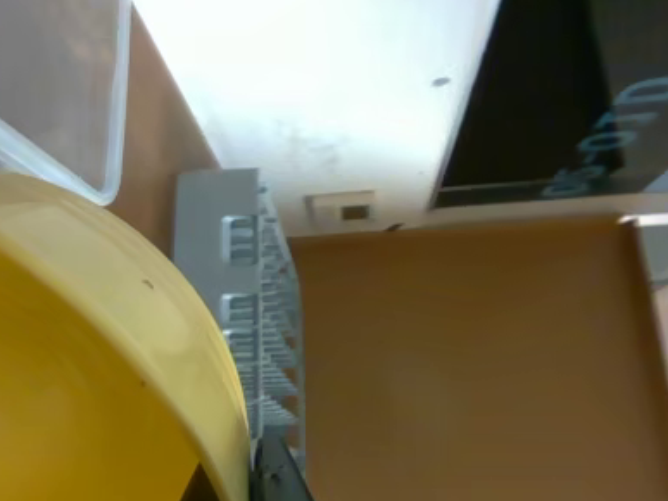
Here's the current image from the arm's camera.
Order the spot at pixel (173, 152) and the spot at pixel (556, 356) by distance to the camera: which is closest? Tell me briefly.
The spot at pixel (173, 152) is closest.

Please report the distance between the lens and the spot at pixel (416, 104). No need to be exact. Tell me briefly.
Its depth is about 80 centimetres.

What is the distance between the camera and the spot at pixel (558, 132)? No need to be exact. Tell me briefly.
Roughly 91 centimetres from the viewpoint.

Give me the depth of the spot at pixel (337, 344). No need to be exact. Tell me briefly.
The depth is 113 centimetres.

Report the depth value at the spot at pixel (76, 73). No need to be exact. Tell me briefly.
Roughly 23 centimetres.

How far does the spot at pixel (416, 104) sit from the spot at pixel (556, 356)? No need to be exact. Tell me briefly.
Looks like 57 centimetres.

